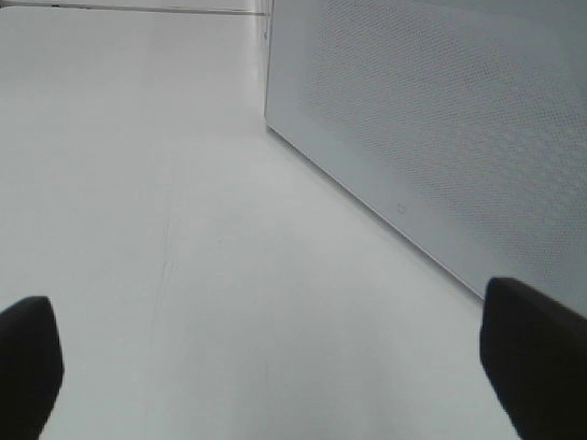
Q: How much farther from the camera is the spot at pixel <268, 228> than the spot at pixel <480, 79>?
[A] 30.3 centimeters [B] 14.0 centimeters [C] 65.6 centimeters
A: B
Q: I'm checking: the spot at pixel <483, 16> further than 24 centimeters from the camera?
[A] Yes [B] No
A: A
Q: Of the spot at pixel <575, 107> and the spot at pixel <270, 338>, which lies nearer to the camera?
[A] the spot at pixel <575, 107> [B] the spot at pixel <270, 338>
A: A
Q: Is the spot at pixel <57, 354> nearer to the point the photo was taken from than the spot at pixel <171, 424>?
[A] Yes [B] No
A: A
